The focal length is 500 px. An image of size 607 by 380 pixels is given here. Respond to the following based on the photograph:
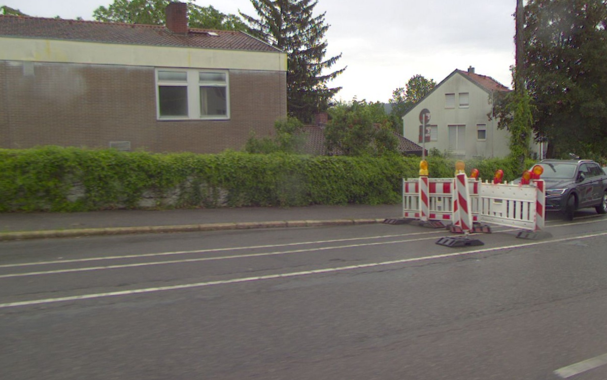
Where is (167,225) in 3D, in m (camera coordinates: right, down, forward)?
(-2.67, 0.66, 9.88)

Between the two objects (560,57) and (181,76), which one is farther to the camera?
(560,57)

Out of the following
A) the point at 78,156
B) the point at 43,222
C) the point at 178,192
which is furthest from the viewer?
the point at 178,192

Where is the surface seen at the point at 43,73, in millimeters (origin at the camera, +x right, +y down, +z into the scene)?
(-9783, -4232, 18778)

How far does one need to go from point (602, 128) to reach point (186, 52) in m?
31.8

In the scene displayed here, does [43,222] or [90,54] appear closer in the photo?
[43,222]

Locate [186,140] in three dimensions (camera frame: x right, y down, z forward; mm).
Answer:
(-5075, -2085, 21680)

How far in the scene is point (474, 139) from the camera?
43.7 meters

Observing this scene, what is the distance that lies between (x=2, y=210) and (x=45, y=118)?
391 inches

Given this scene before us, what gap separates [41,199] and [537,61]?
116 ft

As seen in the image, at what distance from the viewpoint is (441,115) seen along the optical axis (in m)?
45.1

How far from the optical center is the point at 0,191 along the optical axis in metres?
10.5

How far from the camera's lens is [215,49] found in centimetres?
2184

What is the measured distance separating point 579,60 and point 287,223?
31254mm

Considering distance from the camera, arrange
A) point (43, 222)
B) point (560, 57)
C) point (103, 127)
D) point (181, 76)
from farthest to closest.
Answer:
point (560, 57)
point (181, 76)
point (103, 127)
point (43, 222)

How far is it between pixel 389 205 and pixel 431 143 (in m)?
30.6

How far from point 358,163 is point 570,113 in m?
28.1

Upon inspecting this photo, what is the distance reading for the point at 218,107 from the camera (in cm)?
2548

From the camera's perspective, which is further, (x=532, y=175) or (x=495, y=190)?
(x=495, y=190)

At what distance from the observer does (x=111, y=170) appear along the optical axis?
1156 cm

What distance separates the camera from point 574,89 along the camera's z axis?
113 feet

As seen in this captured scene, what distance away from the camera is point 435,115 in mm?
45446

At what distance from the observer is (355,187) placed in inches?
587
